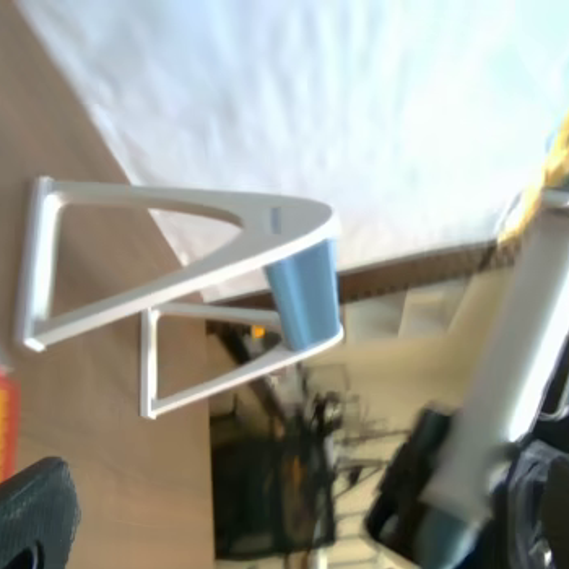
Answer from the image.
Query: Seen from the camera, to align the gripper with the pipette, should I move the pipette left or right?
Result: left
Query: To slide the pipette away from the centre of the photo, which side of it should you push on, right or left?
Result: left
